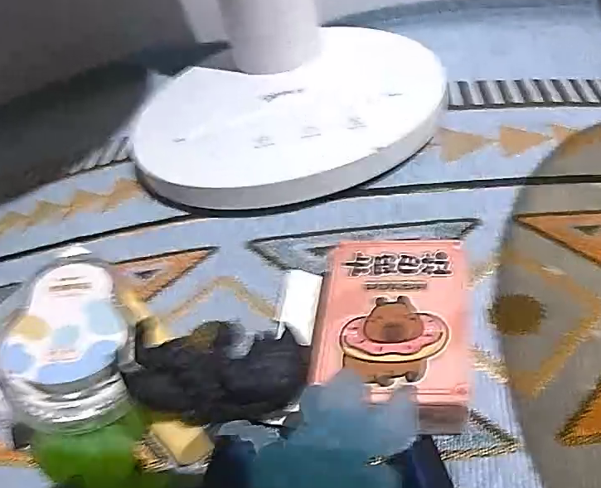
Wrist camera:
**Question:** Please estimate how far the spot at (2, 161) lies from the spot at (249, 444). (Unit: inches) Tell me briefly.
**Answer:** roughly 12.0 inches

**Question:** Looking at this photo, what's the depth of the spot at (65, 451) in inches? Tell me briefly.
**Answer:** It's 4.7 inches away.

**Question:** how far behind the spot at (249, 444), depth-wise, is the spot at (331, 292) in inches? Tell me briefly.
**Answer:** Approximately 1.1 inches.

**Question:** Please report the distance between the lens and the spot at (2, 161). (Unit: inches) Tell me briefly.
**Answer:** It's about 12.5 inches away.

**Question:** Which one is more distant from the lens: the spot at (564, 246) or the spot at (584, 62)? Tell me briefly.
**Answer:** The spot at (584, 62) is the more distant one.

**Question:** What's the range from the camera to the spot at (374, 351) in inches? Tell me briefly.
**Answer:** The spot at (374, 351) sits about 5.0 inches away.

